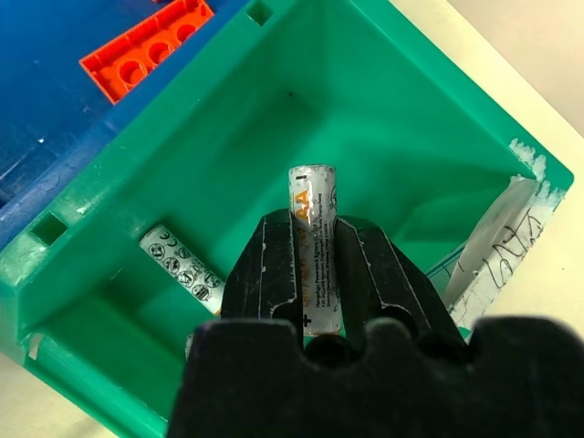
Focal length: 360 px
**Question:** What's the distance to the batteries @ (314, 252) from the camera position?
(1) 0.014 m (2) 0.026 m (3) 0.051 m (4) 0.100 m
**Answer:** 4

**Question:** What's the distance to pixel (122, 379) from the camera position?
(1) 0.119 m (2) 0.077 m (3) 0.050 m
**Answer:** 1

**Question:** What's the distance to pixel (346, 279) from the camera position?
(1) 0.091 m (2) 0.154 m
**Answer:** 1

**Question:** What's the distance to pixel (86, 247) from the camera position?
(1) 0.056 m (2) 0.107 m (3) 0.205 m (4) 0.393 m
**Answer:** 2

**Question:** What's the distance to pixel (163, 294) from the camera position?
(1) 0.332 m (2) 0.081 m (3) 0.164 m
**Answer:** 3

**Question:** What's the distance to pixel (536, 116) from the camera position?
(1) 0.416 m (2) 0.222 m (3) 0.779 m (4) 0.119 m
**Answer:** 2

